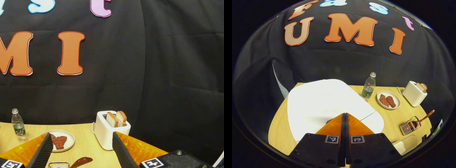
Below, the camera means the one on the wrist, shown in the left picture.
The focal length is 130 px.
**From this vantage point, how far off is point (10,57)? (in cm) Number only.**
52.7

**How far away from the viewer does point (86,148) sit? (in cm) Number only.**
51.8

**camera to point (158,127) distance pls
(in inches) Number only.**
31.0

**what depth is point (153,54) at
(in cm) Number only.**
84.3

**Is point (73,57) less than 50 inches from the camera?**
Yep.

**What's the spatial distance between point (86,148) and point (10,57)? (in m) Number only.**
0.710

